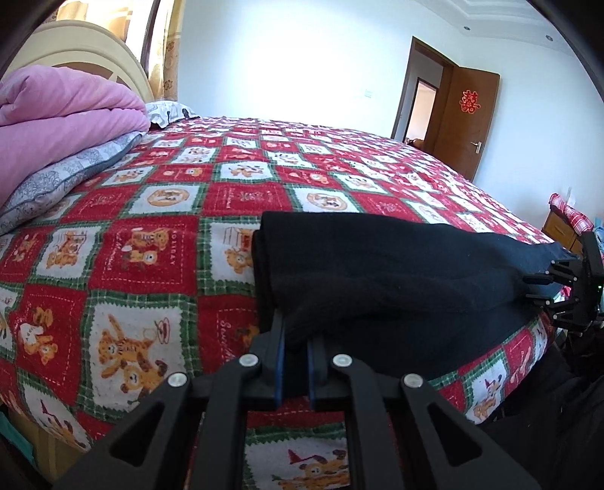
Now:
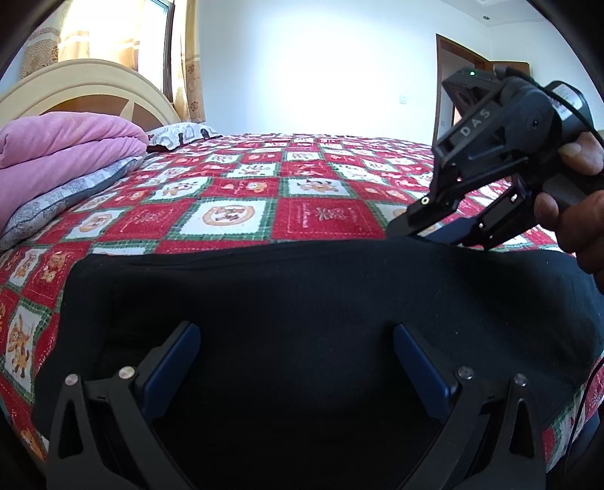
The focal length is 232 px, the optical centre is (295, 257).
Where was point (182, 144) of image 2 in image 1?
[169, 123]
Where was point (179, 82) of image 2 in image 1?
[157, 59]
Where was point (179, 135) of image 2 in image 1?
[167, 113]
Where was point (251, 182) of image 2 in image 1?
[310, 173]
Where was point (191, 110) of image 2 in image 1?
[165, 89]
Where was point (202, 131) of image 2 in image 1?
[183, 111]
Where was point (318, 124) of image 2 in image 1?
[283, 111]
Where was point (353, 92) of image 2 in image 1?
[321, 83]
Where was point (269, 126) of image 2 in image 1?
[235, 110]
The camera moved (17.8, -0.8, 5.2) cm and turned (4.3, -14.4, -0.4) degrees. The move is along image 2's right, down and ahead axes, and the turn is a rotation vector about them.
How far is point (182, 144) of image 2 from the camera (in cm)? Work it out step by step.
In image 1: (169, 123)
Lens distortion: too large to triangulate
Depth: about 85.3 cm
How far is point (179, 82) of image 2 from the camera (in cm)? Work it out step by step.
In image 1: (157, 59)
Lens distortion: too large to triangulate
Depth: about 117.0 cm
